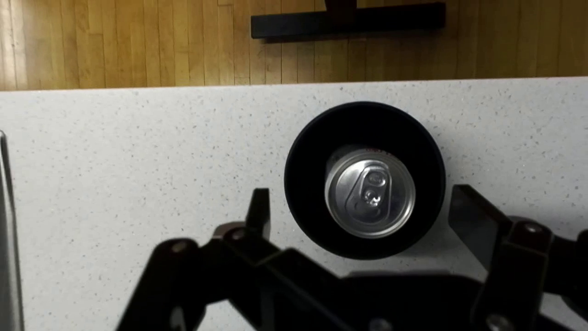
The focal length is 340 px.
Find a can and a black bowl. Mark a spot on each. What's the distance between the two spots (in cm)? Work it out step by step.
Can: pixel (370, 191), depth ≈ 24.1 cm
Black bowl: pixel (364, 123), depth ≈ 29.1 cm
Offset in the image plane ≈ 5.5 cm
Depth offset = 29.1 - 24.1 = 5.0 cm
Straight-line distance = sqrt(offset in the image plane^2 + depth offset^2) = sqrt(5.5^2 + 5.0^2) = 7.4 cm
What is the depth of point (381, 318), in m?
0.072
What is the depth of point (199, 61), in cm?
124.9
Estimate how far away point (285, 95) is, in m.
0.326
